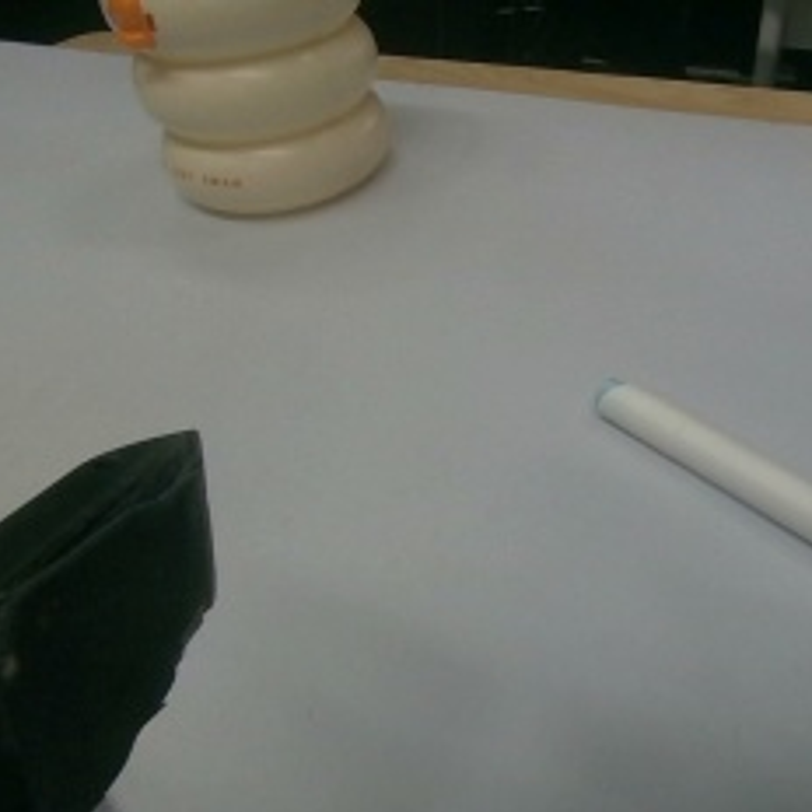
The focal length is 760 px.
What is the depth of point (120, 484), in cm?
7.2
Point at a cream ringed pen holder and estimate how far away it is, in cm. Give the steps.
Location: (253, 68)
Endpoints: (145, 106), (379, 106)
Size in the image = 379 - 145 = 234 px
Physical size: about 9.5 cm
Distance from the camera = focal length * physical size / size in the image = 760 * 9.5 / 234 = 30.9 cm
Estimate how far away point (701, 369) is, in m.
0.237
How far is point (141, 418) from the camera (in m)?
0.238
